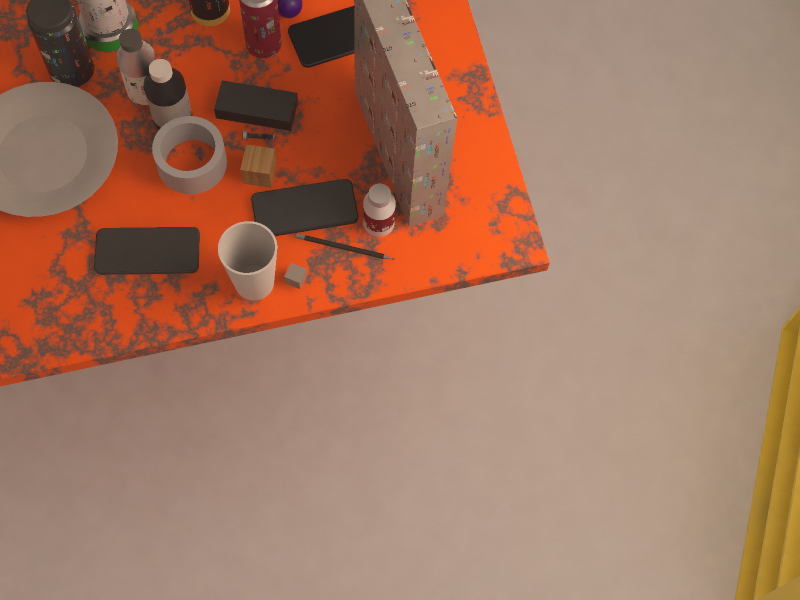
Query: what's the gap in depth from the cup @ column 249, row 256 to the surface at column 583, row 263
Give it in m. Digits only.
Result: 0.88
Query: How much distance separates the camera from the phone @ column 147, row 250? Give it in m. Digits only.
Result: 1.73
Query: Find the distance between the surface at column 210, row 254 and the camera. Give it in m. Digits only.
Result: 1.74
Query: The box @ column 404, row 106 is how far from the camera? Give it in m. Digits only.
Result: 1.54
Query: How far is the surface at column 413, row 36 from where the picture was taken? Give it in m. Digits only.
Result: 1.57
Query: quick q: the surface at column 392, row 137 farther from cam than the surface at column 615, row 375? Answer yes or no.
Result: no
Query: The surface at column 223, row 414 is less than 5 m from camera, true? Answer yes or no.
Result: yes
